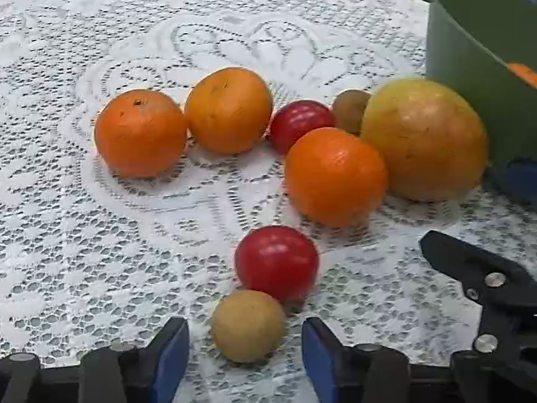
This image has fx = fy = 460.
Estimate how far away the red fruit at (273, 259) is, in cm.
17.7
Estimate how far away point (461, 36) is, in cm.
20.2
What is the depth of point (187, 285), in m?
0.19
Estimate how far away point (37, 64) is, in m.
0.28
